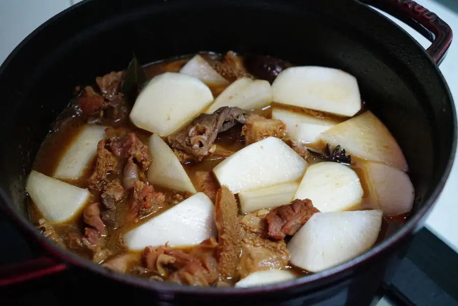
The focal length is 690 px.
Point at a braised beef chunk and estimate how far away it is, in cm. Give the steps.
Location: (227, 233)
Edge pixels: (225, 186), (228, 277)
Apparent size = √((228 - 225)² + (277 - 186)²) = 91 px
Real size ≈ 5.2 cm
Distance from the camera = focal length · real size / apparent size = 690 · 5.2 / 91 = 39.4 cm
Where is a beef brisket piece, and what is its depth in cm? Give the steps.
Location: (206, 130)
Edge pixels: (173, 148), (246, 110)
Apparent size = √((246 - 173)² + (148 - 110)²) = 82 px
Real size ≈ 5.3 cm
Distance from the camera = focal length · real size / apparent size = 690 · 5.3 / 82 = 44.6 cm
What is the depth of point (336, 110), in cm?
48.0
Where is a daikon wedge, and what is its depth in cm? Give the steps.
Location: (333, 238)
Edge pixels: (289, 256), (381, 220)
Apparent size = √((381 - 289)² + (256 - 220)²) = 99 px
Real size ≈ 5.6 cm
Distance from the camera = focal length · real size / apparent size = 690 · 5.6 / 99 = 39.0 cm
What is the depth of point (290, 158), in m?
0.444
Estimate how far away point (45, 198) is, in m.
0.431
